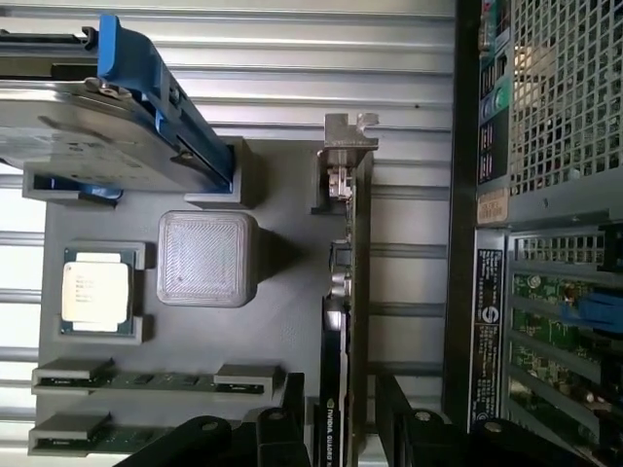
Determine whether the cpu chip at [95, 297] or the hard drive at [89, 127] is closer to the camera. -> It's the hard drive.
Determine whether the grey holder tray at [283, 332] or the gpu at [352, 264] is closer to the camera. -> It's the gpu.
Compute the depth of the spot at pixel [107, 247] in camera coordinates. Use inches. -> Maybe 9.6 inches.
Check whether the distance from the camera to the spot at pixel [450, 78] exceeds 6 inches. -> yes
